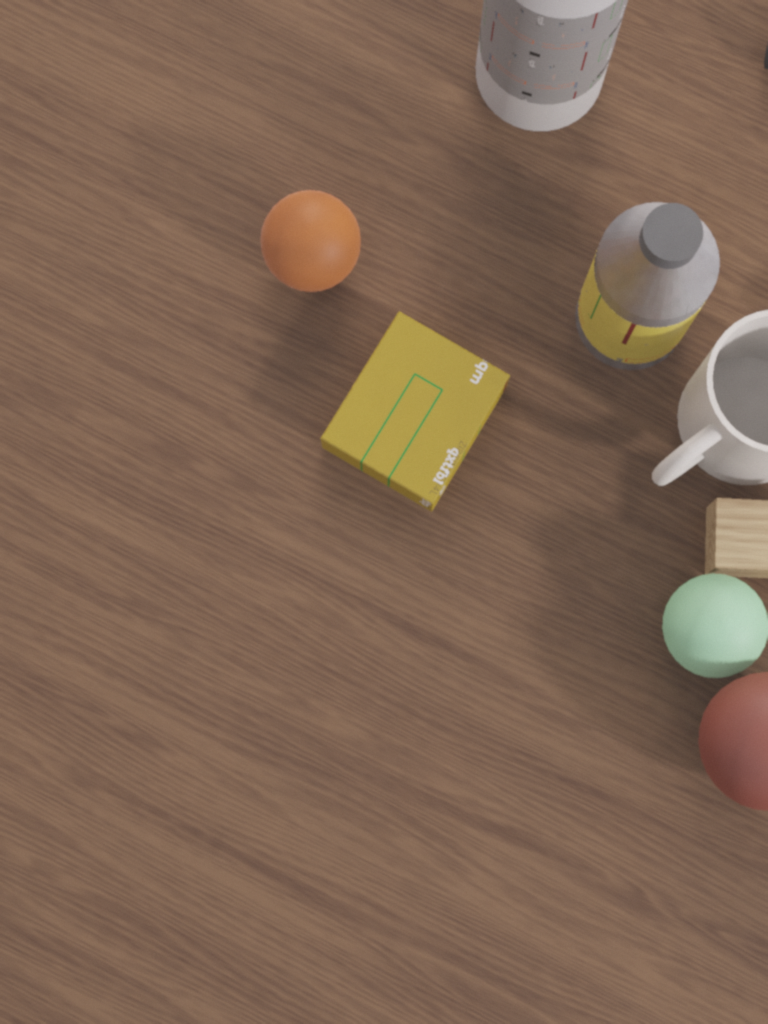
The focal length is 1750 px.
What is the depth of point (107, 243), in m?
1.022
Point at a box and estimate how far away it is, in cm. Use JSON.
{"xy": [414, 411], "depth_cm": 97.7}
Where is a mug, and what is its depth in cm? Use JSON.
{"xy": [735, 402], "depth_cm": 100.2}
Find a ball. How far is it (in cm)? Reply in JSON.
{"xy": [715, 625], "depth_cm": 92.8}
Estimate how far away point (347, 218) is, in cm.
97.7
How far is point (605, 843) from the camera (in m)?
0.965
